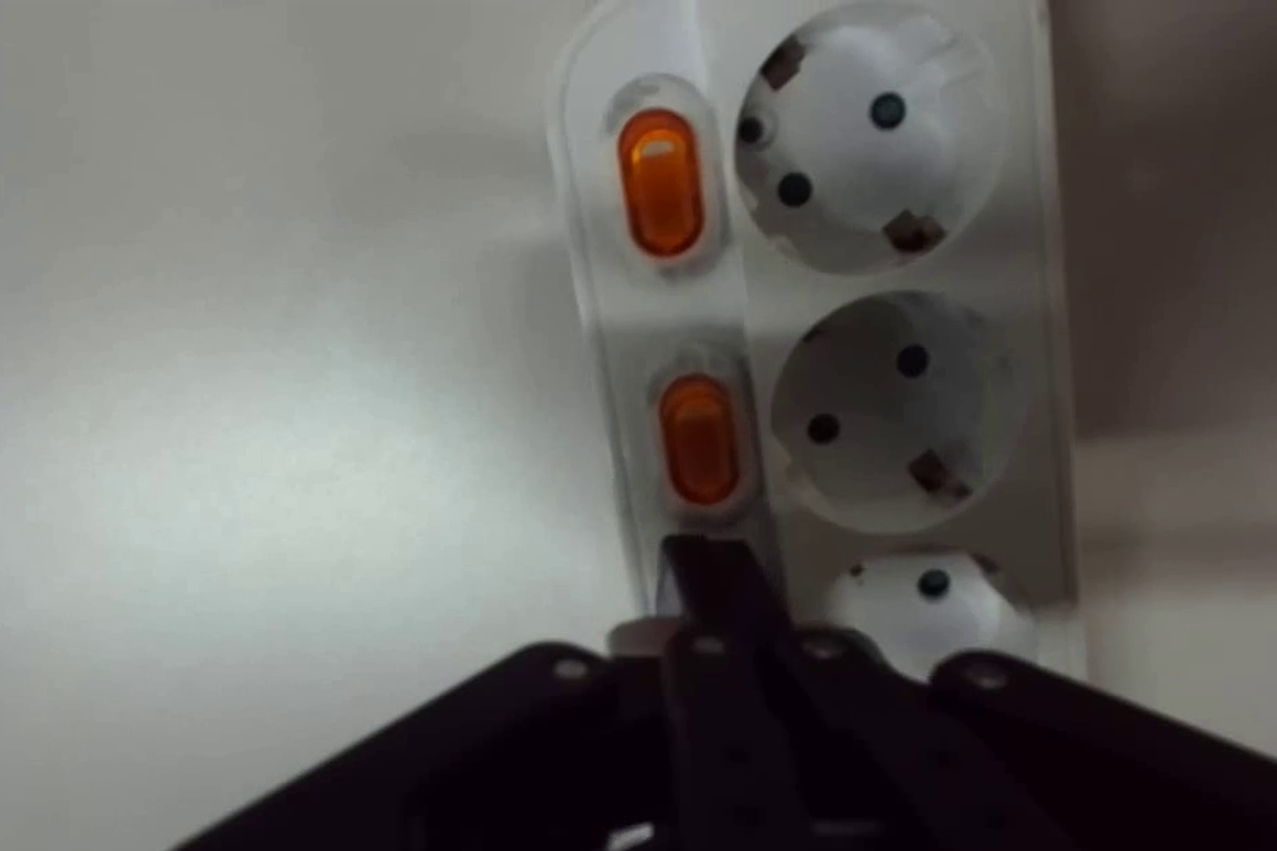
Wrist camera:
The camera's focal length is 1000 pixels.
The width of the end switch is 1.2cm.
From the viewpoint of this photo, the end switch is 15.6cm away.
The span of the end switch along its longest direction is 2.3cm.
